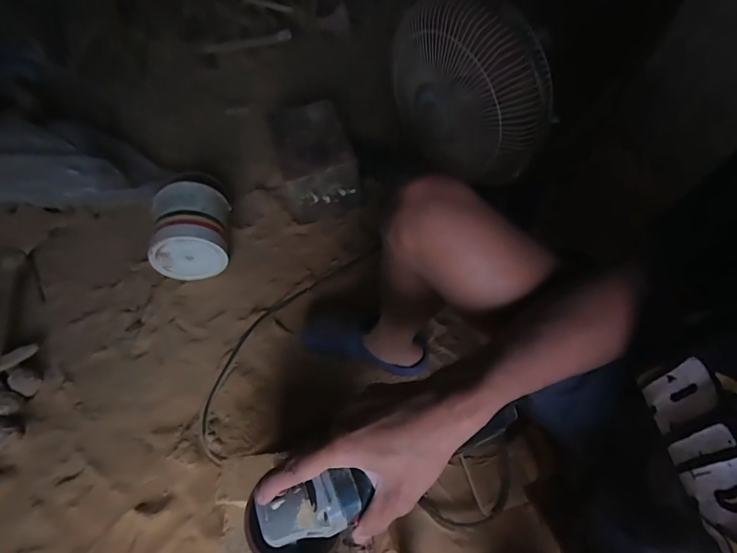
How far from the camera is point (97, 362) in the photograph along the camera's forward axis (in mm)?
875

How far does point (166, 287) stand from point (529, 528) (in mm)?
927

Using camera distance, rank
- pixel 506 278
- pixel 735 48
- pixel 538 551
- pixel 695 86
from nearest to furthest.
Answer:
1. pixel 506 278
2. pixel 735 48
3. pixel 695 86
4. pixel 538 551

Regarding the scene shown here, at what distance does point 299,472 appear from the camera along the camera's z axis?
30.2 centimetres

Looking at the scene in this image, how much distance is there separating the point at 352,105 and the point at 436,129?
53.5 centimetres

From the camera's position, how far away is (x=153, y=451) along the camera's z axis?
757 millimetres

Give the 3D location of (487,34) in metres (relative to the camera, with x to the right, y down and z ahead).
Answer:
(0.169, -0.343, 0.546)

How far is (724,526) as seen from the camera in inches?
9.54

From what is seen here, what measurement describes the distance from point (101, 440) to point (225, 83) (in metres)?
1.132

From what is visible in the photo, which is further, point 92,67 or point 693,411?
point 92,67

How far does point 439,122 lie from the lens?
68.9cm

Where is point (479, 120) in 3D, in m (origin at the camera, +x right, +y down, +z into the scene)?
(0.186, -0.261, 0.641)

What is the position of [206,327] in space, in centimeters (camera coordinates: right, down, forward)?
(-38.6, 12.1, 91.4)

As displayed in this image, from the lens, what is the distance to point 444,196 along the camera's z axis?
37.4cm

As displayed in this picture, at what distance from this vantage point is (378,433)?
0.300 meters

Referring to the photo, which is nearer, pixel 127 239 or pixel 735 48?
pixel 735 48

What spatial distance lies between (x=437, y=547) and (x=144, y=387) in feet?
2.179

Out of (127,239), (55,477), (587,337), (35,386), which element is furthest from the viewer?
(127,239)

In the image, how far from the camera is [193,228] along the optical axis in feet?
2.890

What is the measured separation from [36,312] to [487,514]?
1.104 m

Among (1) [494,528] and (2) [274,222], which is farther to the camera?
(2) [274,222]

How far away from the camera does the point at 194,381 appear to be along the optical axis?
32.35 inches

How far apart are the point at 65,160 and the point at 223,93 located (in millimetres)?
557
